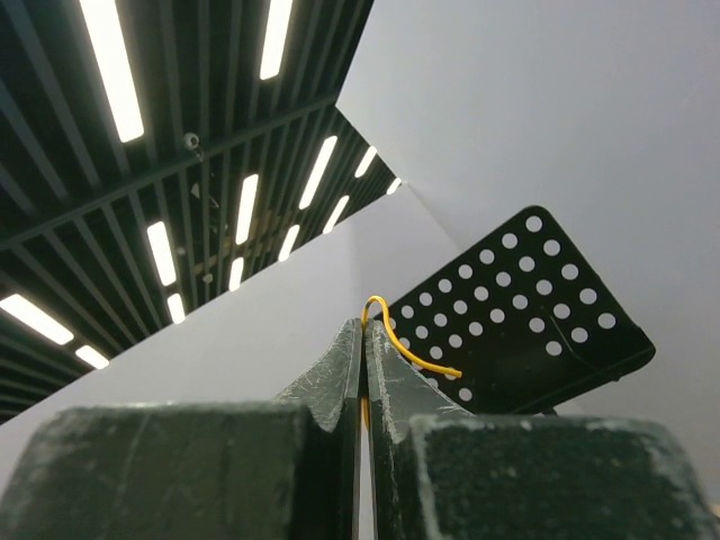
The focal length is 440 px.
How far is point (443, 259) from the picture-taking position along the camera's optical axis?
1.05 m

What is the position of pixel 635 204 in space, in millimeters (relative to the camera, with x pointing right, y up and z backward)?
(433, 118, -714)

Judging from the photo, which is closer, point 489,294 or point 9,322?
point 489,294

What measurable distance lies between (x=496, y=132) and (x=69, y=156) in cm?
231.6

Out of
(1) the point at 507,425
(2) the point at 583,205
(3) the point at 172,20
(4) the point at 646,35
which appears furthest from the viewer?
(3) the point at 172,20

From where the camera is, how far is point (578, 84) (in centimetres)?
67.9

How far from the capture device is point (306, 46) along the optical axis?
8.816 feet

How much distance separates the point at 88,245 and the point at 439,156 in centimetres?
289.4

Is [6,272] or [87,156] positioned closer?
[87,156]

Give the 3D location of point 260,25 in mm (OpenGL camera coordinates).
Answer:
(-576, 1334, -2325)

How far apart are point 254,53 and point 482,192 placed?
2100mm

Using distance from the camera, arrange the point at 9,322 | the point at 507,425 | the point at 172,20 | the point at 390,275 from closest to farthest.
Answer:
the point at 507,425, the point at 390,275, the point at 172,20, the point at 9,322

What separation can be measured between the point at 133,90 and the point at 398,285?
1743 millimetres

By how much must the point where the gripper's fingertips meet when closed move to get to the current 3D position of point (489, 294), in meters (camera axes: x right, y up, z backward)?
(0.192, -0.009, -0.548)

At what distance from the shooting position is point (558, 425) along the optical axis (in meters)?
0.03

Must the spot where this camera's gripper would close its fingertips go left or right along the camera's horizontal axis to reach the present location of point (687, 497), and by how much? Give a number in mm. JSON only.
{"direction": "right", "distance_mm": 23}

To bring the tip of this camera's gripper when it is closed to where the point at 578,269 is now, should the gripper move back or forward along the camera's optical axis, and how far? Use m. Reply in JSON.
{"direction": "forward", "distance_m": 0.478}

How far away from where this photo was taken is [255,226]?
15.221 feet

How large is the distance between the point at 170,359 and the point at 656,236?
89.0 centimetres

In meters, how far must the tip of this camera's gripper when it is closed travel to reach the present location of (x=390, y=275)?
0.87

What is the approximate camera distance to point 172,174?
3.12 m

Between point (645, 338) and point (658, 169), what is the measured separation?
0.848ft

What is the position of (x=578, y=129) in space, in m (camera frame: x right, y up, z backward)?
(0.342, 0.239, -0.716)

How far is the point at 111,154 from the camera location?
2458 mm

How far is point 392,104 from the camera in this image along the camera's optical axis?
1013mm

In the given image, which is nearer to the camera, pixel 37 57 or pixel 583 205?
pixel 583 205

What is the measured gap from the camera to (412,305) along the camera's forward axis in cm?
76.7
